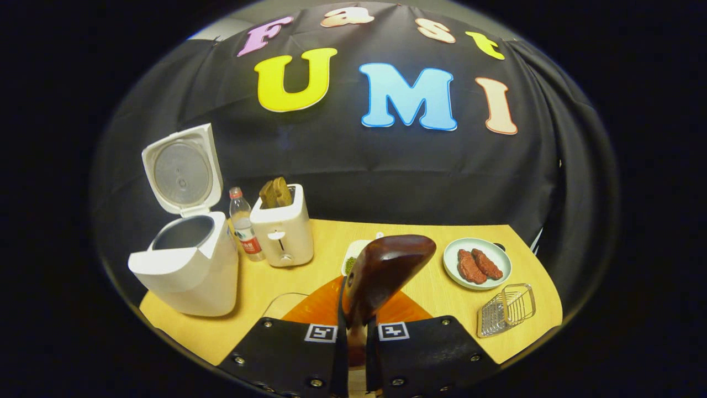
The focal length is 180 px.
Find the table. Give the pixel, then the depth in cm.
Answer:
(265, 287), 31.1 cm

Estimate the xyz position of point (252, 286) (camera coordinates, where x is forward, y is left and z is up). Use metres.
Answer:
(0.307, 0.229, -0.211)

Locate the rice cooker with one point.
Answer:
[185, 265]

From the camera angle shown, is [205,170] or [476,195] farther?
[476,195]

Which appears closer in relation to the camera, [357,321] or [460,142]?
[357,321]

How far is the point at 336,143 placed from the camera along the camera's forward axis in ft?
1.88

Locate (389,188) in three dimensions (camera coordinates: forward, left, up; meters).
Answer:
(0.632, -0.121, 0.058)

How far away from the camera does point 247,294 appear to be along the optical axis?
28.3cm

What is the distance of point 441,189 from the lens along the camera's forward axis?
61.2cm

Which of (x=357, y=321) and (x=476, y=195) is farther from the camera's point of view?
(x=476, y=195)

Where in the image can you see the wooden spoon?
[386,265]

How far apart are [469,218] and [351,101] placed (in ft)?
2.25

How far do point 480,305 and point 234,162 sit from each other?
0.93m

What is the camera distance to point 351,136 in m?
0.56

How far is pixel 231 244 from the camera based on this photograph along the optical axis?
1.049 feet

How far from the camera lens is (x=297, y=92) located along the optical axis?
47.5cm

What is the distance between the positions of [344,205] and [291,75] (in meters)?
0.60

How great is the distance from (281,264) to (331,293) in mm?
316

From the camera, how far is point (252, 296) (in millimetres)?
281

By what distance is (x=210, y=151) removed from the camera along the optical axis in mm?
270
